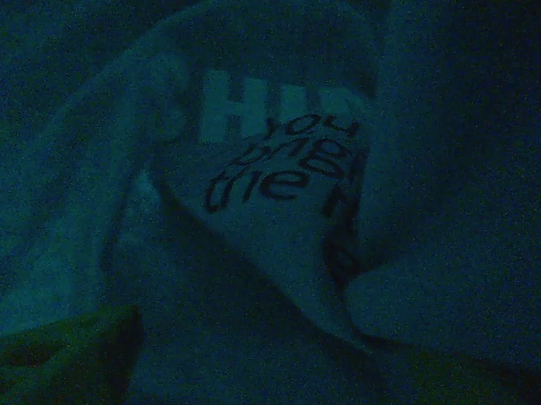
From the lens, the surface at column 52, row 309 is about 0.112 m away.
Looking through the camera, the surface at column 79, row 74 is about 0.135 m away.
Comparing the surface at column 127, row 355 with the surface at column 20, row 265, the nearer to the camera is the surface at column 127, row 355.
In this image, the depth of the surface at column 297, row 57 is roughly 0.155 m.
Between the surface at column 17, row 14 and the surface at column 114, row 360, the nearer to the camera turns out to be the surface at column 114, row 360.
